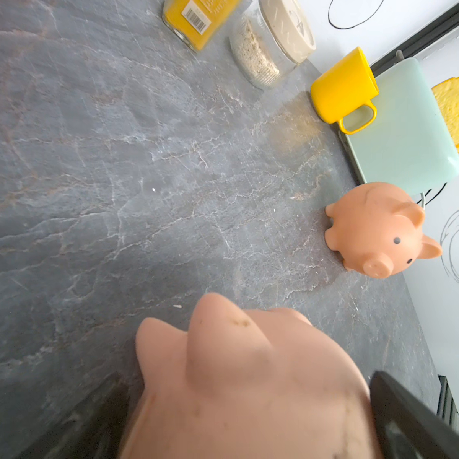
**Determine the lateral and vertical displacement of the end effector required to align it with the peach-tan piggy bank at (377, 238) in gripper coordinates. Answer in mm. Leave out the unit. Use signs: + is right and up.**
148, -48

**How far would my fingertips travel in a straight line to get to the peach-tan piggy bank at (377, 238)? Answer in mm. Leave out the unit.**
248

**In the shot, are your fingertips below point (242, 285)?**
yes

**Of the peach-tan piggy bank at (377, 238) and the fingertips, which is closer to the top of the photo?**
the peach-tan piggy bank at (377, 238)

